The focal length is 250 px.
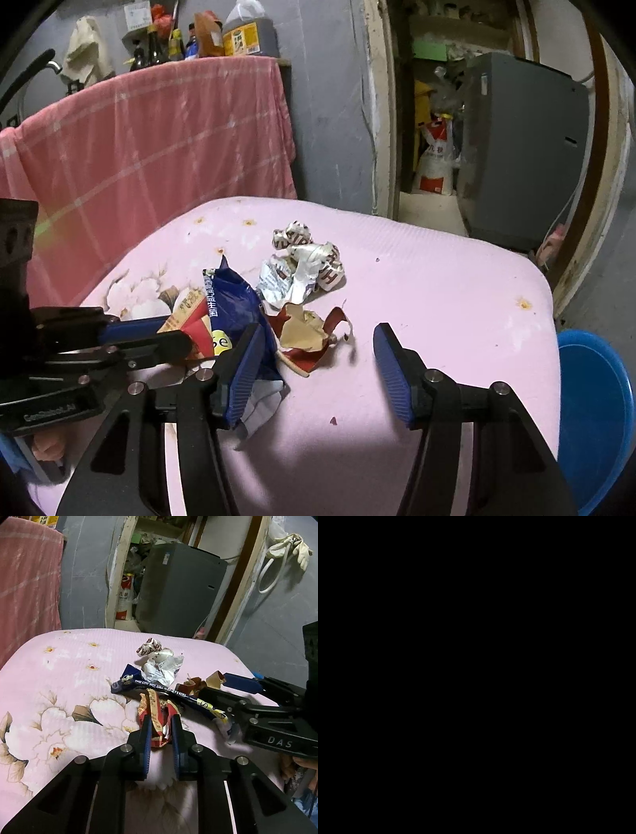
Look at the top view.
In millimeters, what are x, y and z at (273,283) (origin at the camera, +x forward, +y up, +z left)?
(180, -14, 31)

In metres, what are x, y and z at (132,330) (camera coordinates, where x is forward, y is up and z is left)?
(0.114, -0.040, 0.112)

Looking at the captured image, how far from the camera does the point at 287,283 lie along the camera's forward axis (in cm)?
18.4

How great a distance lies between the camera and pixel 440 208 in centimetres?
121.3

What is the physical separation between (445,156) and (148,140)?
1462mm

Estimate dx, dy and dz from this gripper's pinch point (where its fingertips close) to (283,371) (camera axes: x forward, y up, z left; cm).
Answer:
(0.1, -2.5, 1.9)

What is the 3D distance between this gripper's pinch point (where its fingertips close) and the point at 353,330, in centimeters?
3.1

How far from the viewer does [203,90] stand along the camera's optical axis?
11.76 inches

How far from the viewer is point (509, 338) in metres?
0.12

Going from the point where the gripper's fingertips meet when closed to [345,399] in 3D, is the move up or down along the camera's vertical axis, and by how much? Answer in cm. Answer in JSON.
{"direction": "down", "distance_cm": 3.4}

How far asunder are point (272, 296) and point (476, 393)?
0.482 ft

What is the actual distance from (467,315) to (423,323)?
0.109ft

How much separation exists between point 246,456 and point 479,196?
106.8 cm

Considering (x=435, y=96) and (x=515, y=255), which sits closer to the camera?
(x=515, y=255)

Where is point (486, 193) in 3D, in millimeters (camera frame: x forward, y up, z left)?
(777, 289, -688)

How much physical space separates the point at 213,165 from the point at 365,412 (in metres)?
0.43

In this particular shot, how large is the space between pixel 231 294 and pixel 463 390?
13.9 cm

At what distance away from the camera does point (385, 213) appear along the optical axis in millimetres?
685

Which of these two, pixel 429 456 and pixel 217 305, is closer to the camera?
pixel 429 456

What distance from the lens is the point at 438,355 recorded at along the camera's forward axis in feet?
0.40

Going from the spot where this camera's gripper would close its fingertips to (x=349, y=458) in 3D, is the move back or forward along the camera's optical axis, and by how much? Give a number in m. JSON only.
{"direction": "back", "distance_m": 0.043}

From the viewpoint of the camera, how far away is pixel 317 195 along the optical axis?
28.40 inches

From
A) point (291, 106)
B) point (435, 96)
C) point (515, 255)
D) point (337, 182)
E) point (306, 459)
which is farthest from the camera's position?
point (435, 96)

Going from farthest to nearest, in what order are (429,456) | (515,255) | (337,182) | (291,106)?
1. (337,182)
2. (291,106)
3. (515,255)
4. (429,456)

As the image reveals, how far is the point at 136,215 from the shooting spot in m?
0.28

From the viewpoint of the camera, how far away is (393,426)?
0.316 ft
